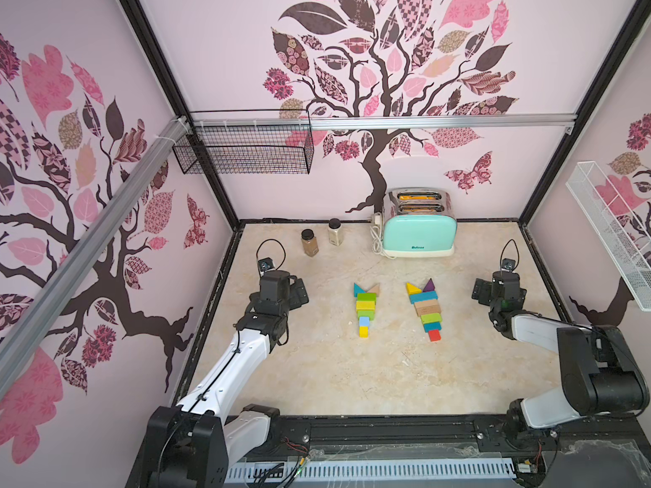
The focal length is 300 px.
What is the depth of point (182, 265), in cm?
78.5
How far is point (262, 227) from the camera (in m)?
1.24
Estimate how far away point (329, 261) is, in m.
1.12
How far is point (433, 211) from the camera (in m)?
1.03
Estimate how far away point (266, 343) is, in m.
0.57
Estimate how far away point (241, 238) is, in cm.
120.0
